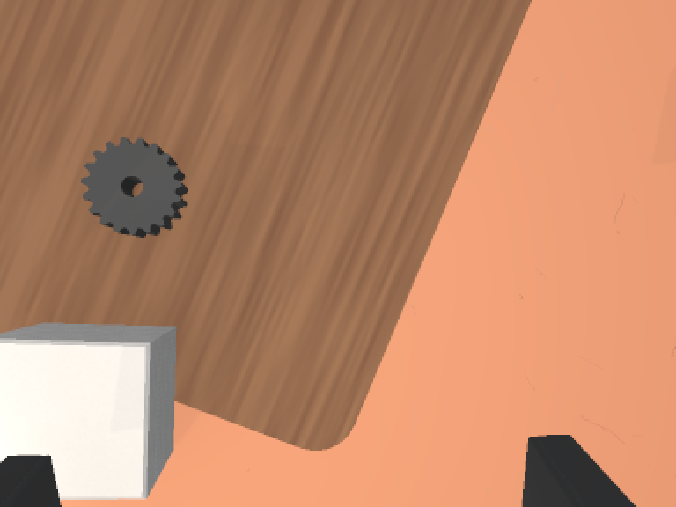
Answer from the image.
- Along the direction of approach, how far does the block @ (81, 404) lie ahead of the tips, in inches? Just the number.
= 0.9
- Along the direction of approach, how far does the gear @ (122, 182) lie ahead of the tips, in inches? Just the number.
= 2.5
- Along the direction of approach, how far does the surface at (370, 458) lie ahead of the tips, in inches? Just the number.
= 2.4
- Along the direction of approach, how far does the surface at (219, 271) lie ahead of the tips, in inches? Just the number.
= 2.9
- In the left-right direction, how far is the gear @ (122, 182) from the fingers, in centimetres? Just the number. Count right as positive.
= -5.3
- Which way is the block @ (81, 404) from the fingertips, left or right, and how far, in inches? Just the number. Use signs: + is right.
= -2.2
